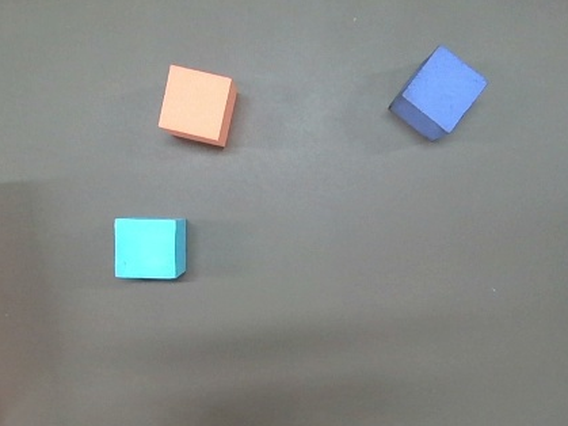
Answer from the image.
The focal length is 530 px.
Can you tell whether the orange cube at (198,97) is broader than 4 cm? Yep
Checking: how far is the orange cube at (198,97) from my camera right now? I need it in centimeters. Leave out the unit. 50.2
